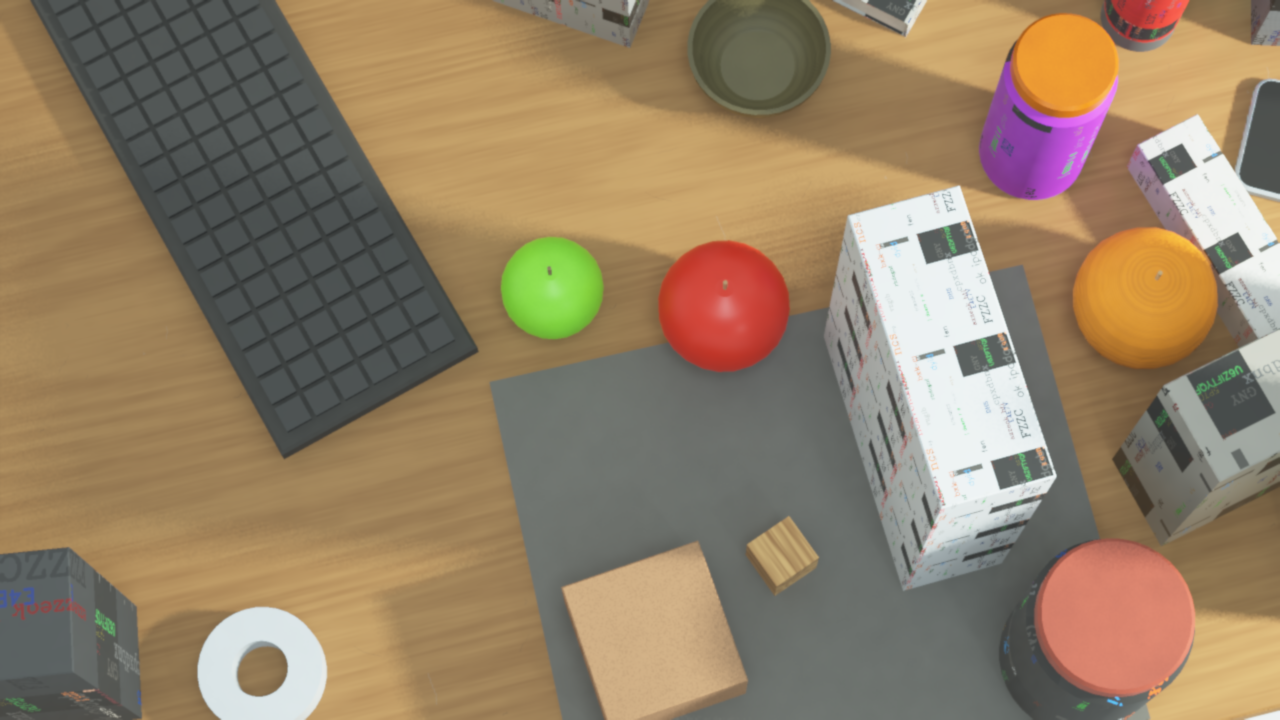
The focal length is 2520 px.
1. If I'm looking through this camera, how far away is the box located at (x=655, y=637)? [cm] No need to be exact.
About 139cm
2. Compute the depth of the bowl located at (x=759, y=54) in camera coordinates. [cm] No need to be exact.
About 153cm
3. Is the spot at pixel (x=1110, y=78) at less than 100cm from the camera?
No
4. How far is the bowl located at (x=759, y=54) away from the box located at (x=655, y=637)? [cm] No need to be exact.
About 38cm
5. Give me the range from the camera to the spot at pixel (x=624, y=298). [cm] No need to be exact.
About 149cm
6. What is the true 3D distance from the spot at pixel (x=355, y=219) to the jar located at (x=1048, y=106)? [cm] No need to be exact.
About 41cm
